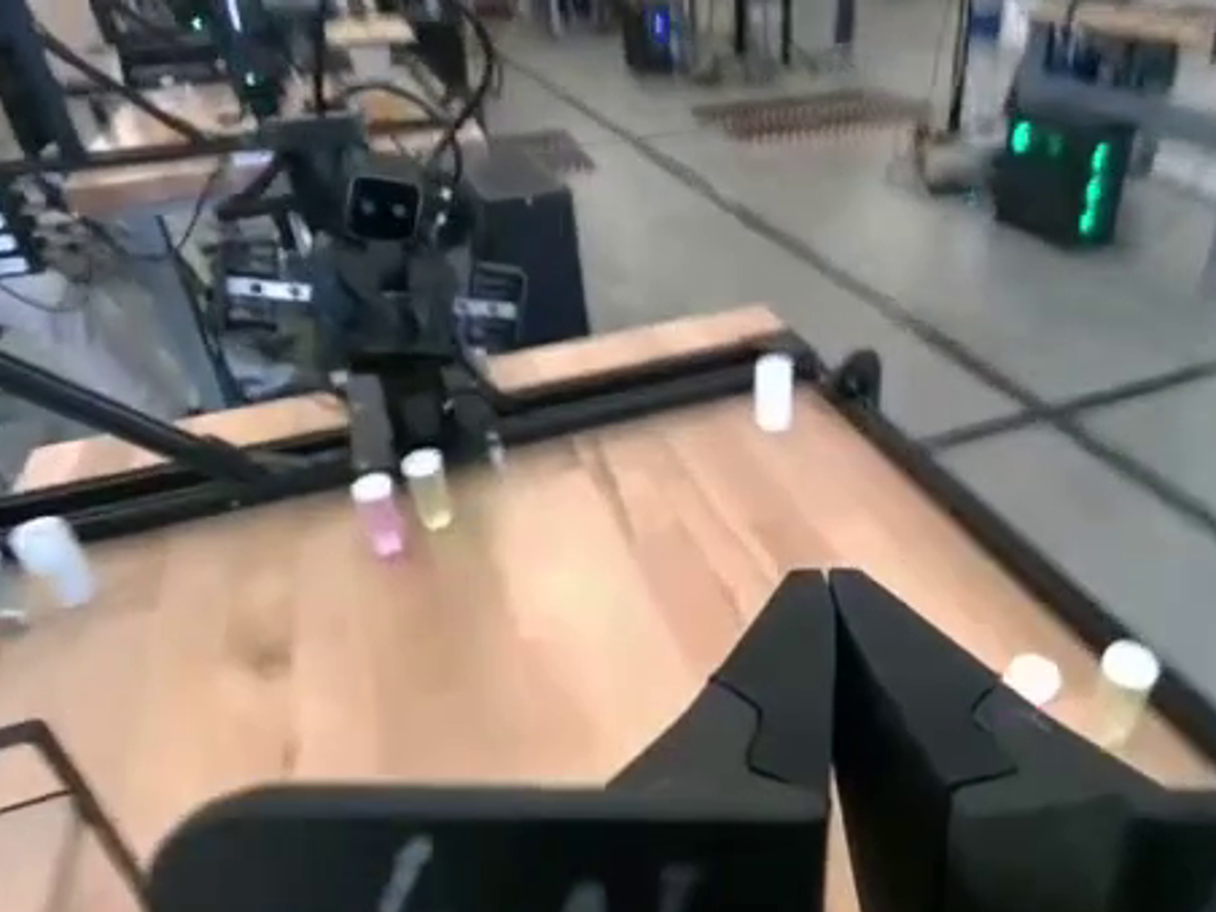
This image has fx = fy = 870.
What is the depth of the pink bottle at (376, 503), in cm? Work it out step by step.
True size ~ 6.4 cm
Opposite edges: (368, 473), (390, 554)
Size in the image = sqrt((390 - 368)**2 + (554 - 473)**2) = 84 px
Distance = focal length * true size / size in the image = 870 * 6.4 / 84 = 66.3 cm
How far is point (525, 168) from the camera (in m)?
2.796
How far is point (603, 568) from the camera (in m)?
0.643
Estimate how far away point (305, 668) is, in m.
0.566
